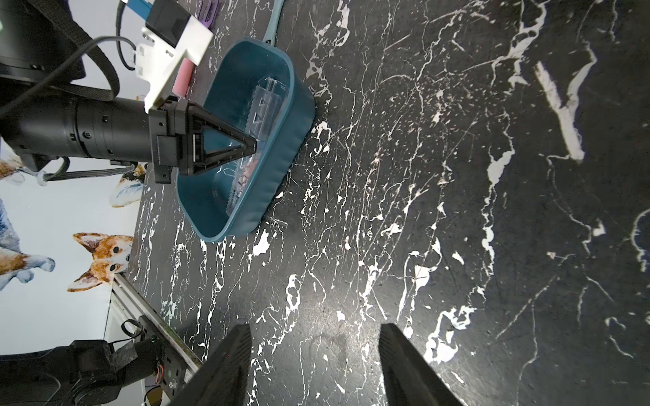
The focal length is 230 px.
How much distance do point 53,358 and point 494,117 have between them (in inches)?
25.49

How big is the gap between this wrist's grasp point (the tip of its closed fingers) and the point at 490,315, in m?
0.173

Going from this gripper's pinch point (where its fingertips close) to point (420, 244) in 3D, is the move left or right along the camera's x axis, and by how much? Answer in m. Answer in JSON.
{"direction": "right", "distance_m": 0.098}

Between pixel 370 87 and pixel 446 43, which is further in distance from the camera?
pixel 370 87

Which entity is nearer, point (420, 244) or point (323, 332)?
point (420, 244)

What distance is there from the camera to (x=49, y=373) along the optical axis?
1.084 feet

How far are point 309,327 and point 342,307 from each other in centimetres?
5.4

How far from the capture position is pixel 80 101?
0.688ft

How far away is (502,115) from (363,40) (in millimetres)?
178

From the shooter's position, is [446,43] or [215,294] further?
[215,294]

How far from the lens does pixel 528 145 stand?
186 mm

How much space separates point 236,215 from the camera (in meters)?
0.288

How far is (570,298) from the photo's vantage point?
16.5cm

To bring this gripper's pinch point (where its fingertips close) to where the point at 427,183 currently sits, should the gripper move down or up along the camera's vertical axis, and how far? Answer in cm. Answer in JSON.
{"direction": "up", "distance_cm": 7.2}

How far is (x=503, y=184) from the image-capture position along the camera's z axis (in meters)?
0.193

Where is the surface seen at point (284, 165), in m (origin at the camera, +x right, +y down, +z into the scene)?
(-0.041, -0.051, 0.309)

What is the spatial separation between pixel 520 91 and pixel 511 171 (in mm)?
64

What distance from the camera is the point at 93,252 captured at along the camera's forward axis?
594 millimetres

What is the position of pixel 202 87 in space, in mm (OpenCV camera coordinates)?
(-247, -242, 497)

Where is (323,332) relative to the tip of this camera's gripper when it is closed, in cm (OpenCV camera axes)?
(0.5, 9.0, 17.8)

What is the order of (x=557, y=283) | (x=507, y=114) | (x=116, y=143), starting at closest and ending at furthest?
(x=557, y=283) → (x=507, y=114) → (x=116, y=143)

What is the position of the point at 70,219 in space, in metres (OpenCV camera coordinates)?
(-0.593, 0.030, 0.550)

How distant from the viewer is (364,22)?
0.285 m

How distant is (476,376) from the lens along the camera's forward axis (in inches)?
7.45

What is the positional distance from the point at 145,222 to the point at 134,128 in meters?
0.470

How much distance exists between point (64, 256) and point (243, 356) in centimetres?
74.4

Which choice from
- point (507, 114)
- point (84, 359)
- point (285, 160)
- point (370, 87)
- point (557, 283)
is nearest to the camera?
point (557, 283)
